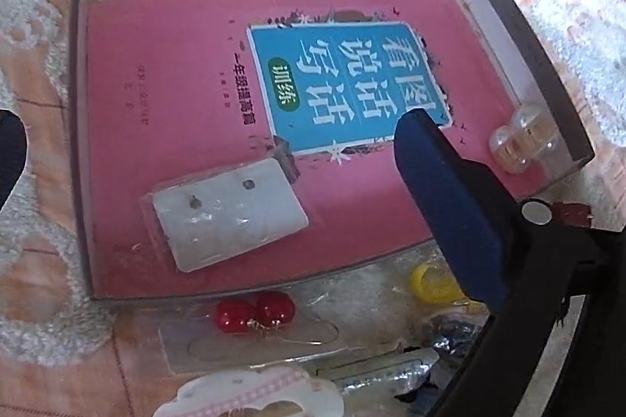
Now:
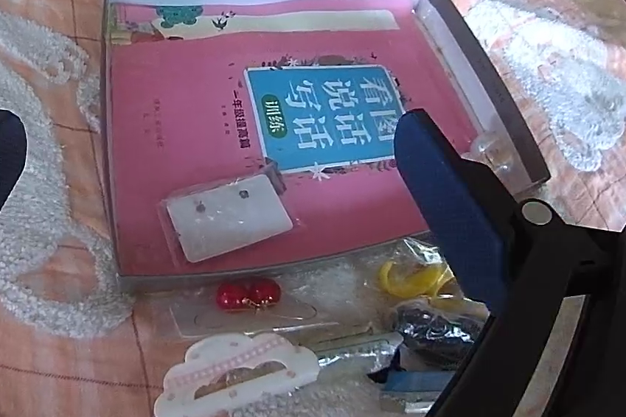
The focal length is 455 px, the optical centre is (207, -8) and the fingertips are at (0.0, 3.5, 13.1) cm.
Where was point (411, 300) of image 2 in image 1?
[447, 309]
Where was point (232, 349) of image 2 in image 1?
[236, 387]
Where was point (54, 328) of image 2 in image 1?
[20, 354]
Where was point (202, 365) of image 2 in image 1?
[198, 404]
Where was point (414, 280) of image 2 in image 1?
[450, 283]
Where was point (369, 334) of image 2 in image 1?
[398, 353]
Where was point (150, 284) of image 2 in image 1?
[132, 303]
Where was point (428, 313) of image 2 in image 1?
[468, 324]
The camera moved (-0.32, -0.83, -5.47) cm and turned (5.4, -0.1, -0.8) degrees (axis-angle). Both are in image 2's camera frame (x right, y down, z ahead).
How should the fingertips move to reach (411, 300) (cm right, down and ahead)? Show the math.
In image 1: (447, 309)
Lens distortion: too large to triangulate
Depth by eye ≈ 19.2 cm
Right of the camera ≈ 11.4 cm
Down from the camera ≈ 17.3 cm
From the fingertips = (right, down, depth) − fingertips = (11.4, 17.3, 19.2) − (0.0, 3.5, 13.1) = (11.4, 13.8, 6.1) cm
Between the fingers? no
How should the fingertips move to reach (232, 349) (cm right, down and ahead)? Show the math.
In image 1: (236, 387)
Lens distortion: too large to triangulate
Depth by eye ≈ 15.7 cm
Right of the camera ≈ 1.1 cm
Down from the camera ≈ 16.0 cm
From the fingertips = (right, down, depth) − fingertips = (1.1, 16.0, 15.7) − (0.0, 3.5, 13.1) = (1.1, 12.5, 2.6) cm
Between the fingers? no
